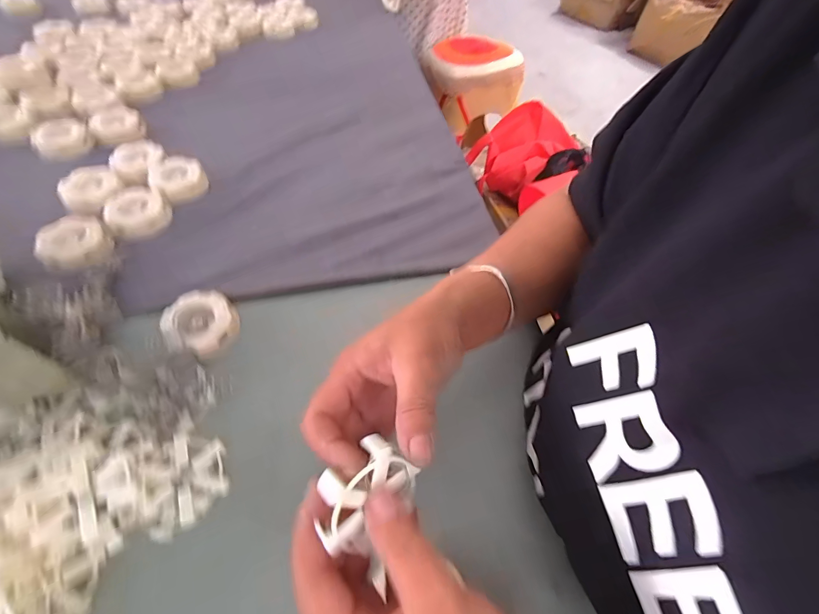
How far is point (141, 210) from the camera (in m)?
0.421
